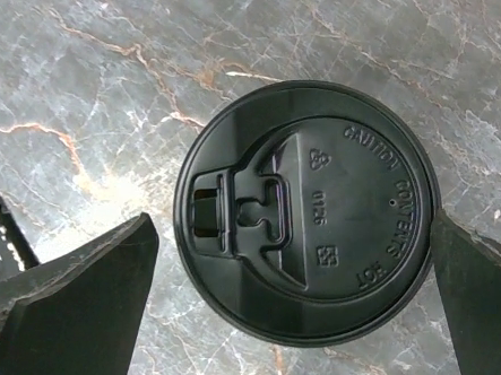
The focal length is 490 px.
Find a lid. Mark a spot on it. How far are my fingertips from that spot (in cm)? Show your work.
Where the fingertips would meet: pixel (292, 226), depth ≈ 15.0 cm
Lid: pixel (308, 200), depth ≈ 15.6 cm
Forward = object depth - fingertip depth = 15.6 - 15.0 = 0.6 cm
Right of the fingertips ≈ 0.5 cm
Down from the fingertips ≈ -0.7 cm
Total distance = sqrt(forward^2 + right^2 + down^2) = sqrt(0.6^2 + 0.5^2 + (-0.7)^2) = 1.0 cm
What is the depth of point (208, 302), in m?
0.152
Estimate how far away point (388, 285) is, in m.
0.153
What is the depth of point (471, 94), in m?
0.279
